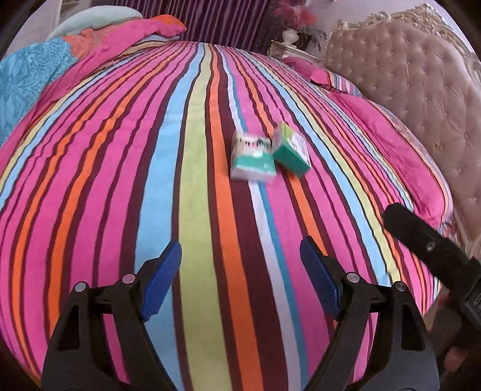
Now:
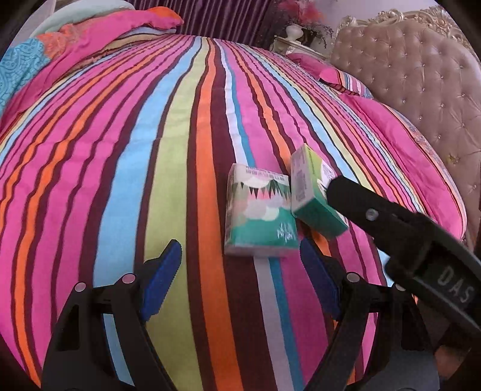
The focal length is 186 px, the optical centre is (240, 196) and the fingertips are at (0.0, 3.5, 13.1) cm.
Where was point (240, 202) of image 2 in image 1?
[239, 146]
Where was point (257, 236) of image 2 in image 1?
[249, 165]
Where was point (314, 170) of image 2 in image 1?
[285, 134]
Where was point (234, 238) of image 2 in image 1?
[236, 163]
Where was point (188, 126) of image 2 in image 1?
[204, 113]
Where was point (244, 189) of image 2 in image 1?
[241, 142]
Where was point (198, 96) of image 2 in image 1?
[208, 93]
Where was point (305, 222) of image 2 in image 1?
[282, 164]
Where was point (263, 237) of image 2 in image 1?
[253, 167]
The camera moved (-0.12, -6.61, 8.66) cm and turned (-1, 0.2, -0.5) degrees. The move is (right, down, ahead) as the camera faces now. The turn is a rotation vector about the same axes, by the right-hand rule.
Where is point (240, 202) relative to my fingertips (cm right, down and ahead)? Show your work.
In image 1: (239, 146)
Lens distortion: small
Corrected for the turn = (239, 146) rotated by (1, -0.2, 0.5) degrees = (239, 142)
Shift in y = 142 - 202 = -60 px
Pixels from centre = 142 - 196 = -54 px
Depth = (focal length * move down - pixels from centre * move ahead) / shift = (186 * (-6.61) - (-54) * 8.66) / (-60) = (-1229.46 - (-467.64)) / (-60) = -761.82 / (-60) = 12.7 cm
Right of the camera = (x - centre x) * depth / focal length = (240 - 240) * 12.7 / 186 = 0.0 cm
Down from the camera = (y - centre y) * depth / focal length = (202 - 196) * 12.7 / 186 = 0.4 cm
Offset = (right, down, depth) - fingertips = (0.0, 0.4, 12.7) - (0.0, 3.5, 13.1) = (0.0, -3.1, -0.4) cm
Would closing now pinch that exact spot? no
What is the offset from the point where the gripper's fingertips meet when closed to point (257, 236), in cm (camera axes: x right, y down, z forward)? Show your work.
In image 1: (249, 165)
Lens distortion: small
Corrected for the turn = (249, 165) rotated by (1, -0.2, 0.5) degrees = (249, 162)
Shift in y = 162 - 236 = -74 px
Pixels from centre = 162 - 196 = -34 px
Depth = (focal length * move down - pixels from centre * move ahead) / shift = (186 * (-6.61) - (-34) * 8.66) / (-74) = (-1229.46 - (-294.44)) / (-74) = -935.02 / (-74) = 12.6 cm
Right of the camera = (x - centre x) * depth / focal length = (257 - 240) * 12.6 / 186 = 1.2 cm
Down from the camera = (y - centre y) * depth / focal length = (236 - 196) * 12.6 / 186 = 2.7 cm
Offset = (right, down, depth) - fingertips = (1.2, 2.7, 12.6) - (0.0, 3.5, 13.1) = (1.2, -0.8, -0.5) cm
Would closing now pinch that exact spot? yes
